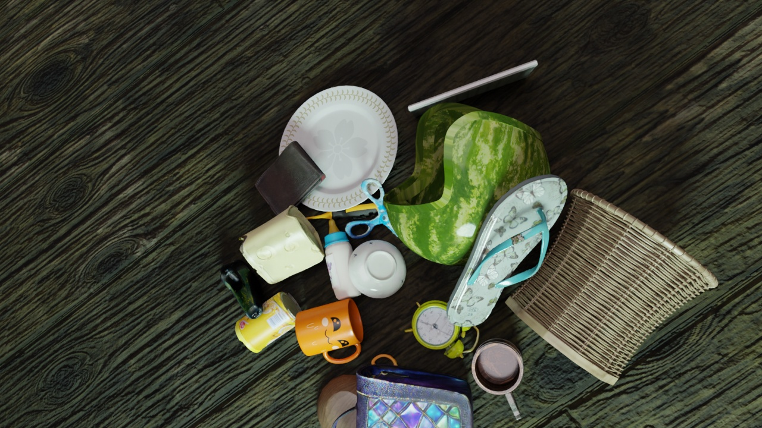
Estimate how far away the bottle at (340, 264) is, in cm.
97.1
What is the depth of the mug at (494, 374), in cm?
84.9
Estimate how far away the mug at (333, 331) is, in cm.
94.5
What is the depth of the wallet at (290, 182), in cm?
101.4
